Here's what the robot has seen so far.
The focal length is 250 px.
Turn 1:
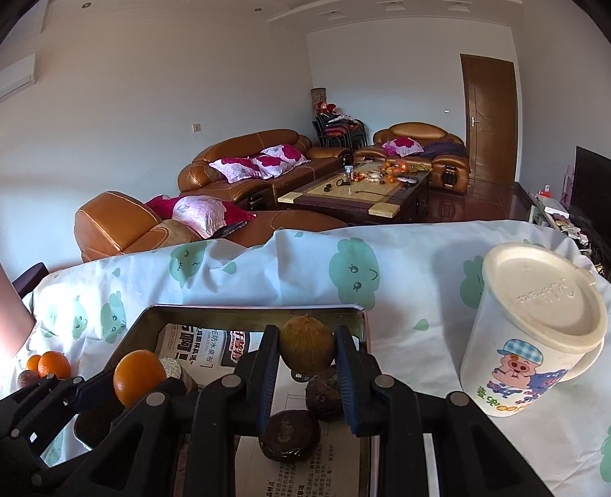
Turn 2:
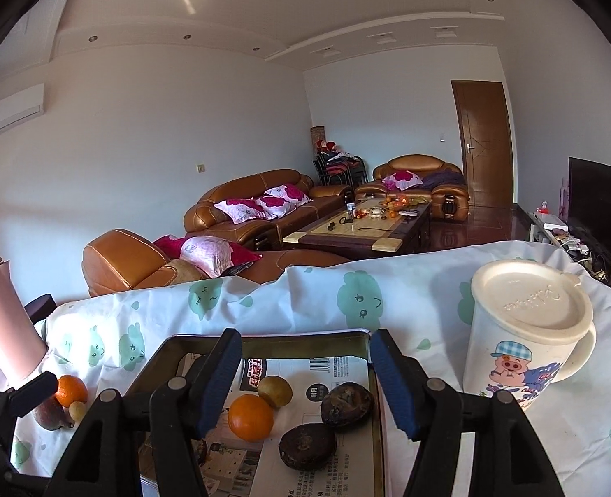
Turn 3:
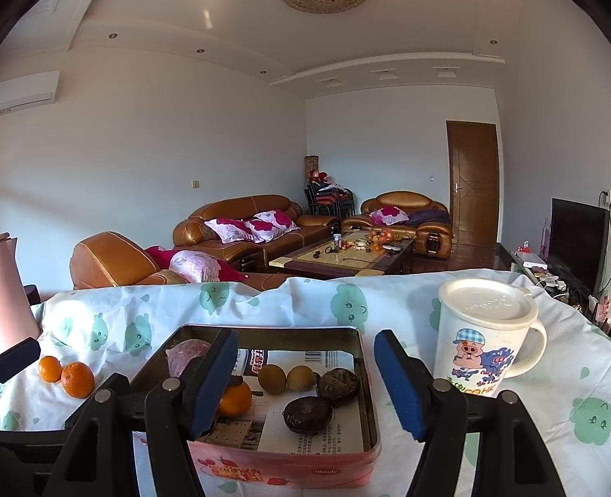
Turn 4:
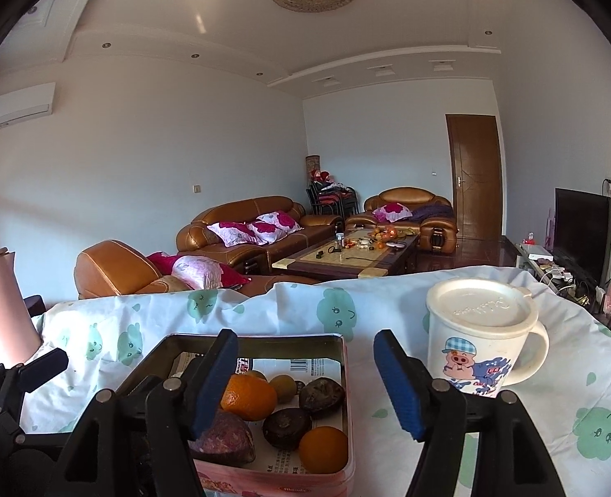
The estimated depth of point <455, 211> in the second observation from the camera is 272 cm.
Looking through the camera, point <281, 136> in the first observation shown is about 322 cm away.
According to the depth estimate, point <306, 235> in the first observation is 24 cm from the camera.
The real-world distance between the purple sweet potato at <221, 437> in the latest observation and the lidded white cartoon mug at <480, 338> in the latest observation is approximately 18 cm.
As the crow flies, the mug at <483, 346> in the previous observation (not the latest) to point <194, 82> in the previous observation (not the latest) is 352 cm.
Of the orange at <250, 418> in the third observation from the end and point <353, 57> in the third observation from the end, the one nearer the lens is the orange at <250, 418> in the third observation from the end.
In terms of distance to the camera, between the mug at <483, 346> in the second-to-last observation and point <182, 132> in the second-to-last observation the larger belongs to point <182, 132> in the second-to-last observation.
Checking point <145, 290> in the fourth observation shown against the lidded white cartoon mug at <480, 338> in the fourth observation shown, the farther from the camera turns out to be point <145, 290> in the fourth observation shown.
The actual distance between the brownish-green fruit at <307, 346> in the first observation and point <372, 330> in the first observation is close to 12 cm.
